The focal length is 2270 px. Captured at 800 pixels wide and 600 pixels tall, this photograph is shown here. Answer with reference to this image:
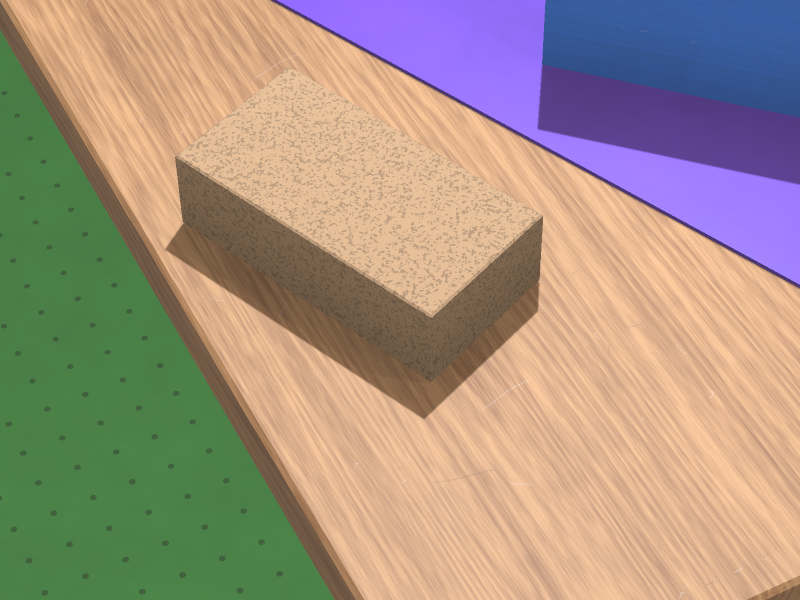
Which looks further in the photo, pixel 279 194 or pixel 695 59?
pixel 695 59

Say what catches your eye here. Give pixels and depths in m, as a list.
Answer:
- box (360, 221): 0.826 m

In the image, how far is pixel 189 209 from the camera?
86.6 centimetres

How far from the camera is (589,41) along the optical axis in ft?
2.998

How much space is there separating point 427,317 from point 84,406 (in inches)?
40.56

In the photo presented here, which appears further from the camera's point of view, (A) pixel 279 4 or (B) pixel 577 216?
(A) pixel 279 4

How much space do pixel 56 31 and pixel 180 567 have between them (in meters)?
0.803

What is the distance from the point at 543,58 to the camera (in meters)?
0.928

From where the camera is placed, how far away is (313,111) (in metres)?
0.863

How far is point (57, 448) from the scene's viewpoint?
5.788 ft

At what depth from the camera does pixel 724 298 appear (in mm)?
849

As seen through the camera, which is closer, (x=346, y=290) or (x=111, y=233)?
(x=346, y=290)

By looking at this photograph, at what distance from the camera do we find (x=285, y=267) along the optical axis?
2.768ft

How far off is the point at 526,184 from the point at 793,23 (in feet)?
0.394

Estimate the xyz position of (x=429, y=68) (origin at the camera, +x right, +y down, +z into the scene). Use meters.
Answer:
(0.012, -0.095, 0.930)

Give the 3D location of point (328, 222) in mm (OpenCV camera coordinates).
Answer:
(-26, -28, 825)

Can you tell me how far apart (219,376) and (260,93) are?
0.114 metres

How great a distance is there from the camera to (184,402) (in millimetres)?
1793
